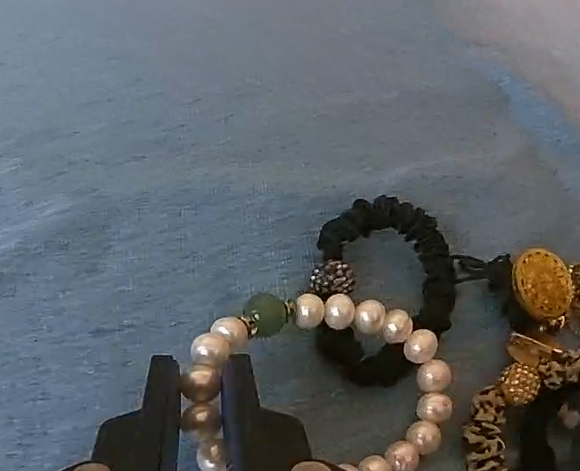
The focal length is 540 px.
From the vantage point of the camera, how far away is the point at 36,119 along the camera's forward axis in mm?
190

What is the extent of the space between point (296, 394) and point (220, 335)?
0.030 metres

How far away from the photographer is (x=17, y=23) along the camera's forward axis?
0.230 meters

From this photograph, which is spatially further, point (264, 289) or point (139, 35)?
point (139, 35)

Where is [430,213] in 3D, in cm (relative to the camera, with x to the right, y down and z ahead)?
(5.2, -0.8, 19.3)

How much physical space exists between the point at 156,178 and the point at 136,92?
5.0 centimetres

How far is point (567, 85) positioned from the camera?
0.272 metres

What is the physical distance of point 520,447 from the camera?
0.141 metres

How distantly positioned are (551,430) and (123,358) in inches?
5.24

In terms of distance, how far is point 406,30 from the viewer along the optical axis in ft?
0.886

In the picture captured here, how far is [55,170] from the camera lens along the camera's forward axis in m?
0.176

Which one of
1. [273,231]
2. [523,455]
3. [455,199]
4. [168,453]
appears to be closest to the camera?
[168,453]

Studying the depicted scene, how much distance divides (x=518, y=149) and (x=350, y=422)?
15.1cm

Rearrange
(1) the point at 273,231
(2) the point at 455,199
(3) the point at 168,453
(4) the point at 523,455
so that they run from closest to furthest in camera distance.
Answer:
(3) the point at 168,453, (4) the point at 523,455, (1) the point at 273,231, (2) the point at 455,199

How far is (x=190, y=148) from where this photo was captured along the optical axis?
19.3 cm

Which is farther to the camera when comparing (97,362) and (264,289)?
(264,289)

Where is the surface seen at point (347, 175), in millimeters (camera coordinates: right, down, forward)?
(21, -22, 197)

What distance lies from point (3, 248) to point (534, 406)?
0.573ft

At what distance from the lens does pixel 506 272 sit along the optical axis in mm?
172

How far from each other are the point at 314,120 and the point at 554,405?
0.140m

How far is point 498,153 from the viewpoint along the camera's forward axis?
221 millimetres

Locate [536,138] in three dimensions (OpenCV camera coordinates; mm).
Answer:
(120, -45, 234)

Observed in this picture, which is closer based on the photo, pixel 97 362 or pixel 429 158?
pixel 97 362
